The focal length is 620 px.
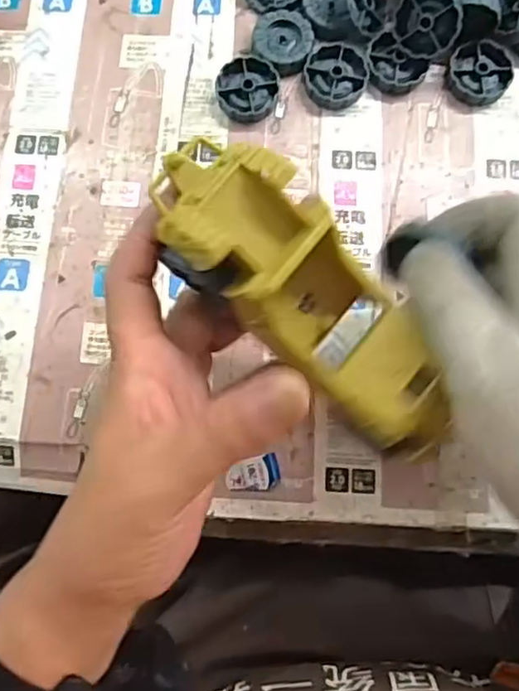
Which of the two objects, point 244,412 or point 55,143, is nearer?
point 244,412

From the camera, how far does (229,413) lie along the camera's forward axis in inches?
8.57

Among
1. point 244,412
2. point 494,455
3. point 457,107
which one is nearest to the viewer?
point 244,412

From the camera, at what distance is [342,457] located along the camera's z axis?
354mm

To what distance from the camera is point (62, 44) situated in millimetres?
390

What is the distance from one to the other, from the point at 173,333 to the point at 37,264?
13.4 cm

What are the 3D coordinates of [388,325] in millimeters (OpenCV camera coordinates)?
(57, -9, 279)

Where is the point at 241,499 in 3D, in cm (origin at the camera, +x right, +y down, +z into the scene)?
(-1.0, 8.4, 34.9)

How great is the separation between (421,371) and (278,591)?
198 millimetres

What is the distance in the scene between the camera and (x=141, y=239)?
0.840 ft

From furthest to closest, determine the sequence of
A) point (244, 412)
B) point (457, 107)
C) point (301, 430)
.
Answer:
point (457, 107)
point (301, 430)
point (244, 412)

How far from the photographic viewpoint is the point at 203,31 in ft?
1.28

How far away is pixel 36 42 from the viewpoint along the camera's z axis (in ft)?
1.28

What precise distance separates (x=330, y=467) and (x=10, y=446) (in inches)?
7.11

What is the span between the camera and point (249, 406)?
0.22 metres

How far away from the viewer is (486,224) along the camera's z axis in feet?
0.92

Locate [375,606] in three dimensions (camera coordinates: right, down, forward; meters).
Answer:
(0.069, 0.156, 0.389)

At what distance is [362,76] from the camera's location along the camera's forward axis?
15.06 inches

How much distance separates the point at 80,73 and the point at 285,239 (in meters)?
0.23

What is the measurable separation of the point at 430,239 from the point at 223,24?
221 mm

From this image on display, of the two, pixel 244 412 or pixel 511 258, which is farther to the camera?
pixel 511 258

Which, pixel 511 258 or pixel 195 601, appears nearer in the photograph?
pixel 511 258

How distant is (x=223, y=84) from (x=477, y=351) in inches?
9.22
